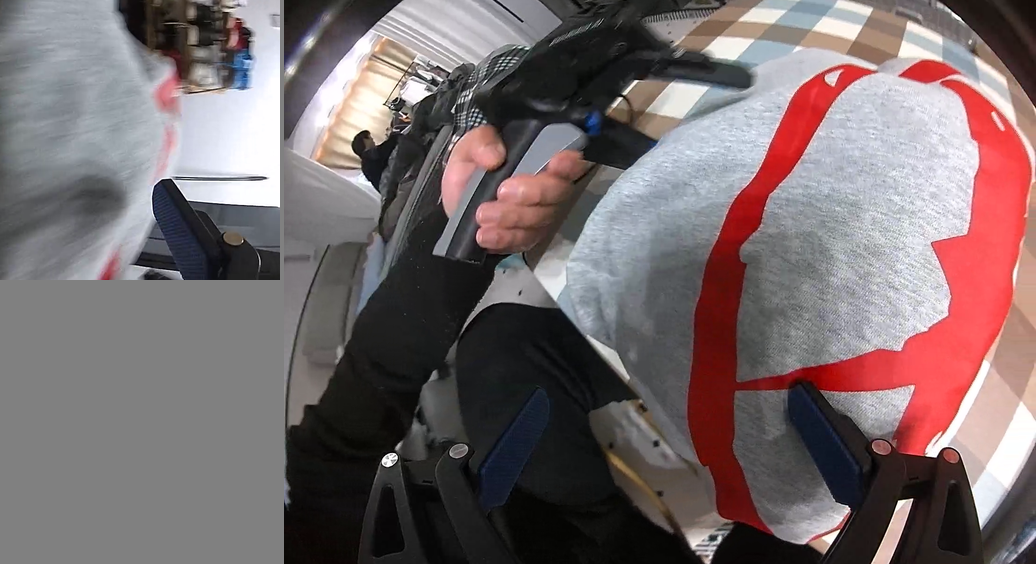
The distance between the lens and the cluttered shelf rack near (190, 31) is 1.50 metres.
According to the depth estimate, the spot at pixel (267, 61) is 1.67 metres from the camera.
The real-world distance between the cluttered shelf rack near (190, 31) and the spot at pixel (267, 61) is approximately 0.59 metres.
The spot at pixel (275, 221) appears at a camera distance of 2.00 metres.
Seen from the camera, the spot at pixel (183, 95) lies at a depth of 1.73 metres.
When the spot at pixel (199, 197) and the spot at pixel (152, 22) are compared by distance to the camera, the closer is the spot at pixel (152, 22).
